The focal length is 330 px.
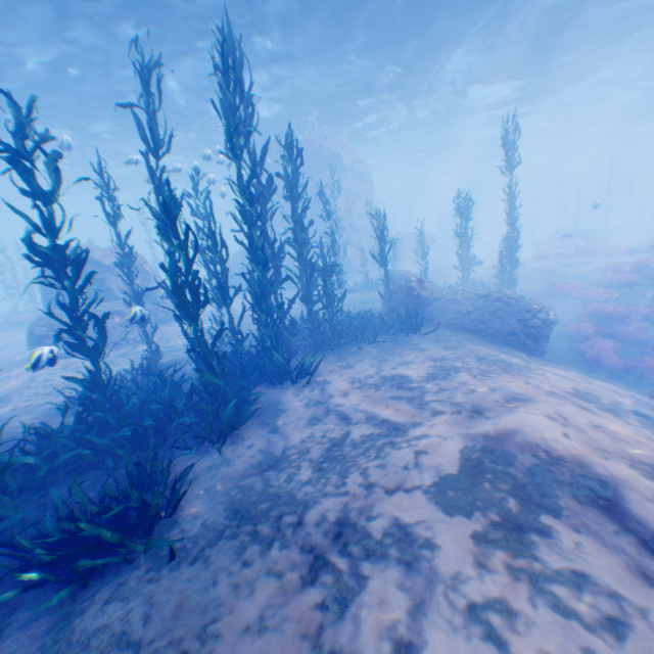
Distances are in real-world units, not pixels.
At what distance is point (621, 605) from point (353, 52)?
2219cm

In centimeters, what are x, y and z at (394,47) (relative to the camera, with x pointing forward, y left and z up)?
(1725, -358, 1474)

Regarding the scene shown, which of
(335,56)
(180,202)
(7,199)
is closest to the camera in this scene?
(180,202)

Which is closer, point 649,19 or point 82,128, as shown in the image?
point 649,19

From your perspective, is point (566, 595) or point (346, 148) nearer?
point (566, 595)

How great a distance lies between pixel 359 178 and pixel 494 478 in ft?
102

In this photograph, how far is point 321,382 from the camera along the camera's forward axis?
8242 mm

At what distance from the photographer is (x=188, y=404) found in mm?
7000

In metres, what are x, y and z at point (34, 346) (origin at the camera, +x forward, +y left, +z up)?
(13.58, 12.16, -0.83)

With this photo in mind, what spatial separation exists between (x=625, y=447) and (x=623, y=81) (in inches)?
1466

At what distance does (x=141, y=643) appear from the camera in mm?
2639

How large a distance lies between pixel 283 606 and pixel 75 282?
6063 mm

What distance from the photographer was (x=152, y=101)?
22.9 feet

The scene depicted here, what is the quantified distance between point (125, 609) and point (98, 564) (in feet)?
2.14

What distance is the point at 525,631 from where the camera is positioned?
6.66 feet

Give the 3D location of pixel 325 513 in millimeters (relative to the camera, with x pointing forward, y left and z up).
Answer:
(3521, 17, -2008)

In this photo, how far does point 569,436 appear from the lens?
371 centimetres

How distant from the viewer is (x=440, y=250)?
45.3 m

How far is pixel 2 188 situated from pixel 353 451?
48.0 m

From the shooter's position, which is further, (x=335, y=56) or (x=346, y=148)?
(x=346, y=148)

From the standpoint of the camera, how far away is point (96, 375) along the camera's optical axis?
6312mm

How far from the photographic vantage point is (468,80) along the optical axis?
22391mm

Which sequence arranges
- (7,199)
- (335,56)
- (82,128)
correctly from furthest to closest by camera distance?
(7,199)
(82,128)
(335,56)
